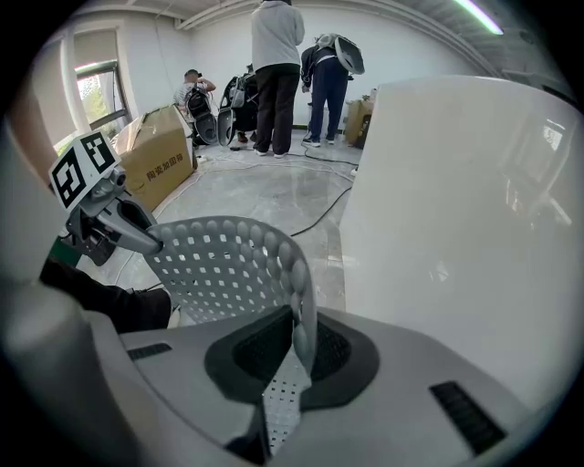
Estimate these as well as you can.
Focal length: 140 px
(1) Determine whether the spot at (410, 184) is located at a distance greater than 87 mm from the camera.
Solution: yes
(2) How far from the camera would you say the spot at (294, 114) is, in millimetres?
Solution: about 2041 mm
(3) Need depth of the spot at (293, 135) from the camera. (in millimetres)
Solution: about 1862 mm
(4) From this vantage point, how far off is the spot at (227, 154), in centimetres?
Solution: about 133.2 cm
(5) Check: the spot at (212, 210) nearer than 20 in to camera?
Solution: no
